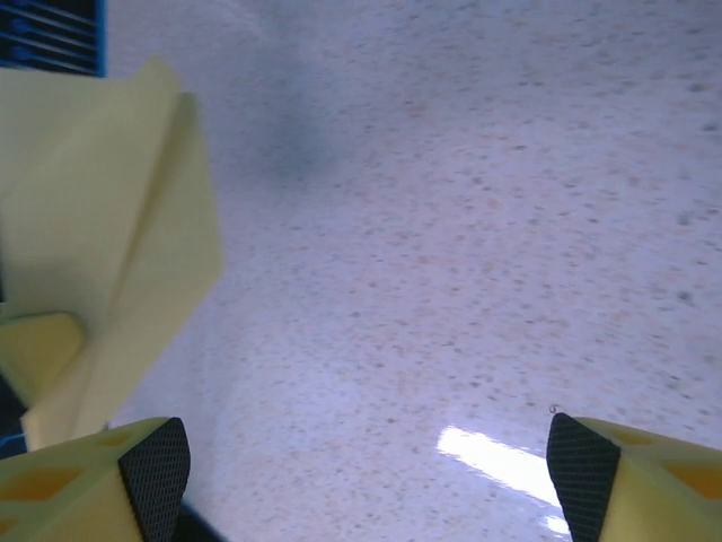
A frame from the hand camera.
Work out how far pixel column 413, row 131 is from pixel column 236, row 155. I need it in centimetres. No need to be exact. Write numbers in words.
twenty centimetres

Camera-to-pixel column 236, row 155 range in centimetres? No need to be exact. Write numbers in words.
forty-one centimetres

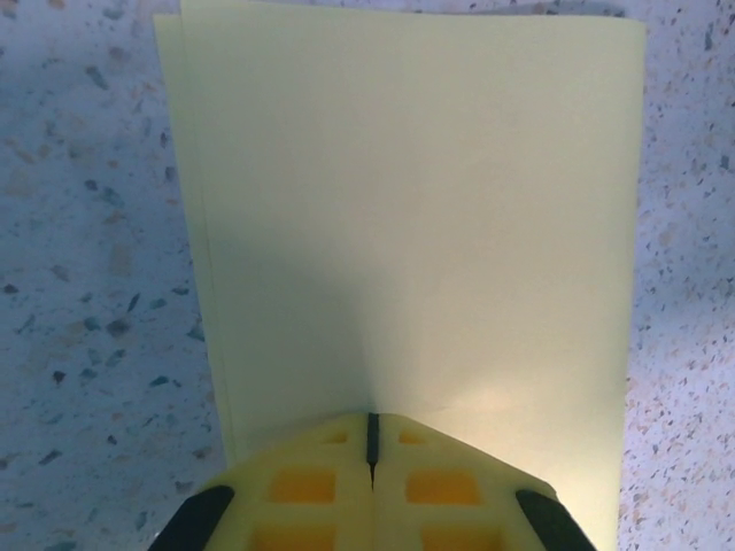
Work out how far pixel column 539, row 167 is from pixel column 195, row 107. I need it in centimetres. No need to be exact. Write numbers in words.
seven centimetres

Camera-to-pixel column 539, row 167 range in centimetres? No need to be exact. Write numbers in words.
ten centimetres

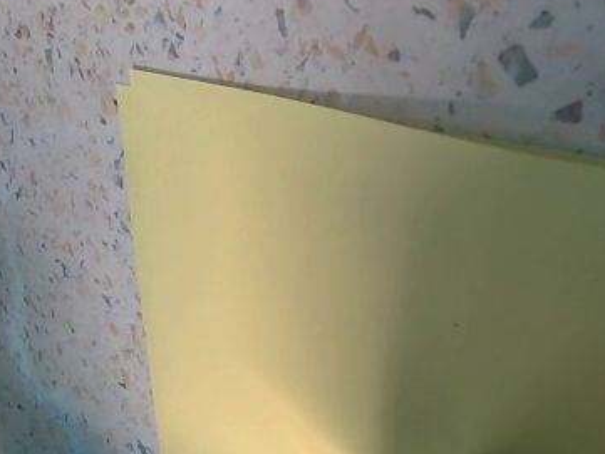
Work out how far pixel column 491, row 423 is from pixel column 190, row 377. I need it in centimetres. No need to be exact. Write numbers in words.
seven centimetres

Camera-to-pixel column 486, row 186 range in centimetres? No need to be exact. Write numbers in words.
seven centimetres

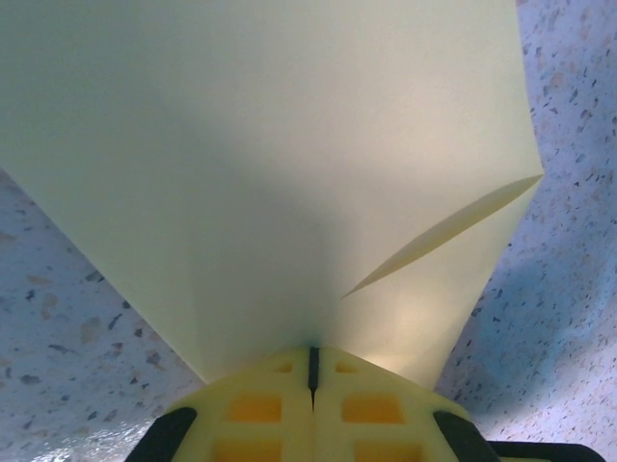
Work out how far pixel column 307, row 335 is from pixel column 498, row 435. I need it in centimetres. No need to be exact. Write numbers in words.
twelve centimetres

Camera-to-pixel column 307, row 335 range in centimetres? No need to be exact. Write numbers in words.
nine centimetres

